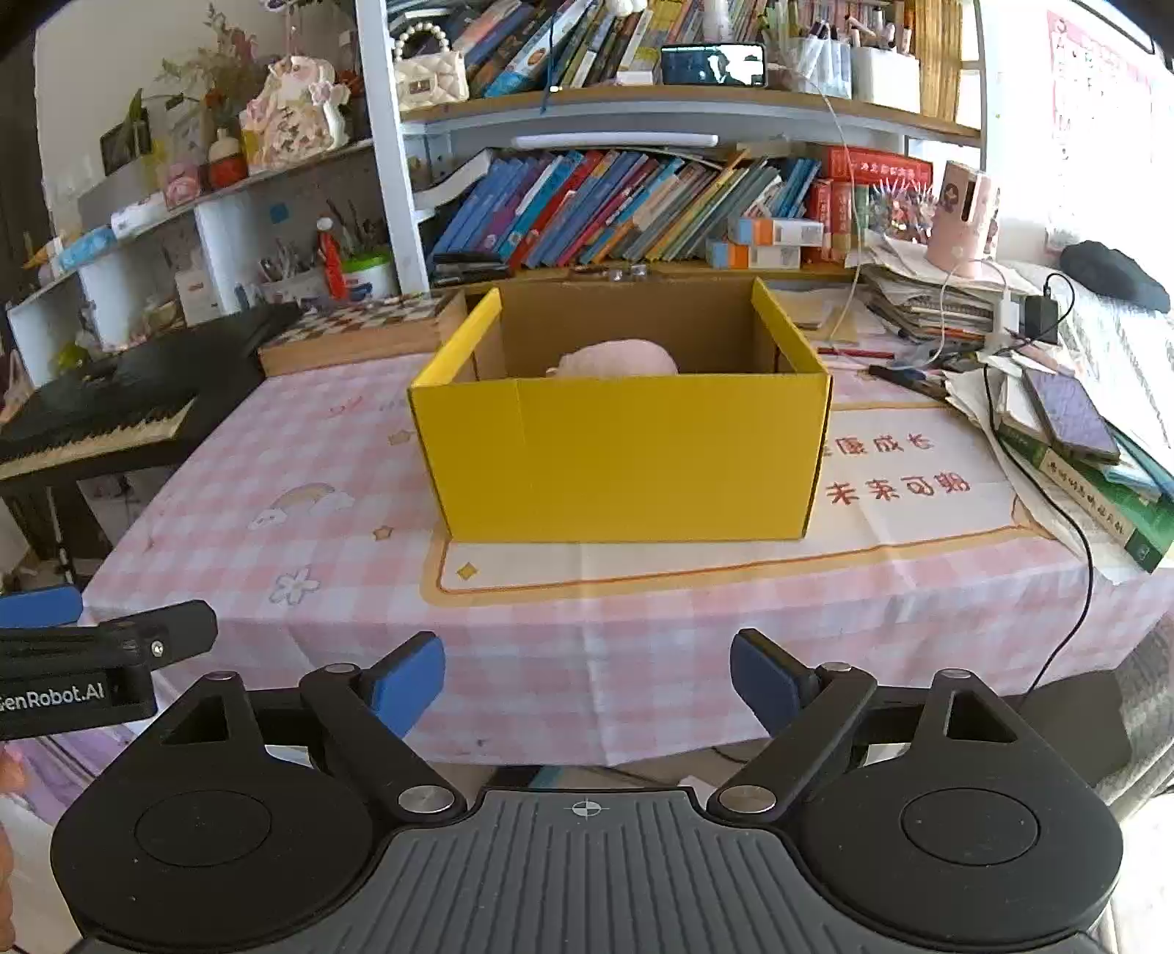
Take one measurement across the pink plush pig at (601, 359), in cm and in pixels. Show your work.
True size ≈ 9.3 cm
Edge pixels: (559, 361), (671, 356)
Size in the image = sqrt((671 - 559)^2 + (361 - 356)^2) = 112 px
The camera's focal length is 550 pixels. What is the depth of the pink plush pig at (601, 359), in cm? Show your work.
Distance = focal length * true size / size in the image = 550 * 9.3 / 112 = 45.7 cm
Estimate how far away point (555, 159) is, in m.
0.71
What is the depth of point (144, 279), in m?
0.91
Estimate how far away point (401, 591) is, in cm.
33.3
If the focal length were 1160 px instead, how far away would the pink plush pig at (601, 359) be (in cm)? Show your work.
Distance = focal length * true size / size in the image = 1160 * 9.3 / 112 = 96.3 cm
